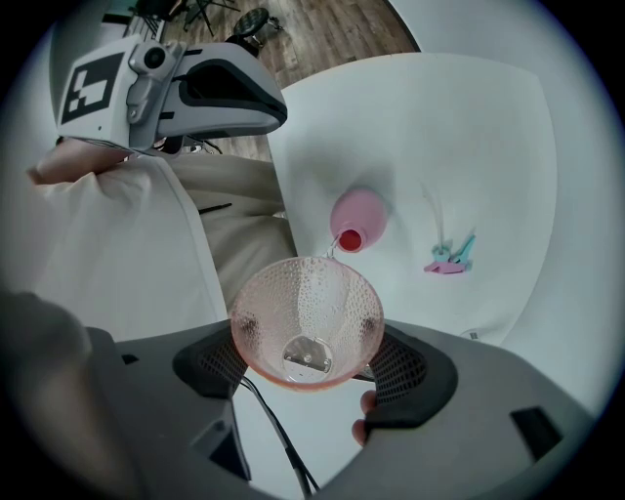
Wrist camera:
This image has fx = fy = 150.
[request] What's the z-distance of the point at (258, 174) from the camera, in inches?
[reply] About 14.1 in.
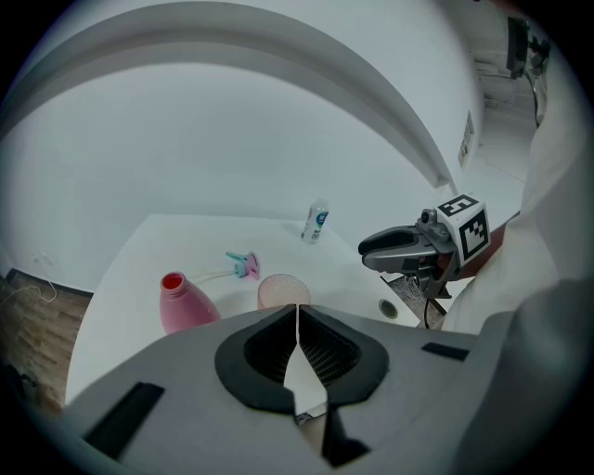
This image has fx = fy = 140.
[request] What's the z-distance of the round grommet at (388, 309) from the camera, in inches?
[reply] About 13.4 in.
